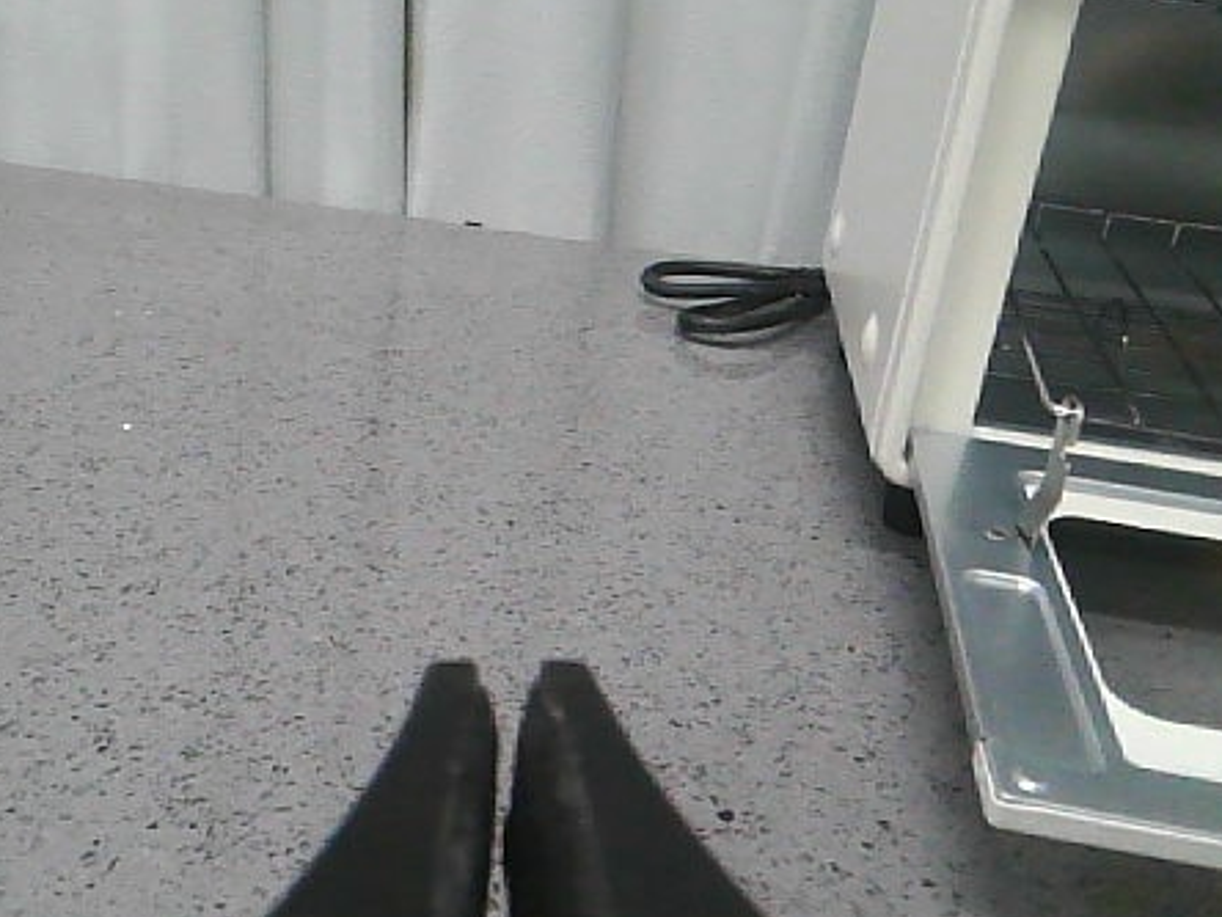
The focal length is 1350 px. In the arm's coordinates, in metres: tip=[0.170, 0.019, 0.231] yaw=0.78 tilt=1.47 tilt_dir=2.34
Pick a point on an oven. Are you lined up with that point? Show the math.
Oven: at (953, 130)
Spot straight below the gripper: below the image
Offset right in the image ~ 0.124 m
Offset up in the image ~ 0.272 m
Image right, in the arm's axes = (cos(yaw), sin(yaw)) = (cos(0.78), sin(0.78)) = (0.711, 0.703)
Image up, in the arm's axes = (-sin(yaw), cos(yaw)) = (-0.703, 0.711)
Move = offset right * image right + offset up * image up = 0.124 * (0.711, 0.703) + 0.272 * (-0.703, 0.711) = (-0.103, 0.281) m
Target = tip + move = (0.170, 0.019) + (-0.103, 0.281) = (0.067, 0.300) m
Distance to move = sqrt((-0.103)**2 + 0.281**2) = 0.299 m
Lined up (within 0.02 m)? 0.299 >= 0.02, so no
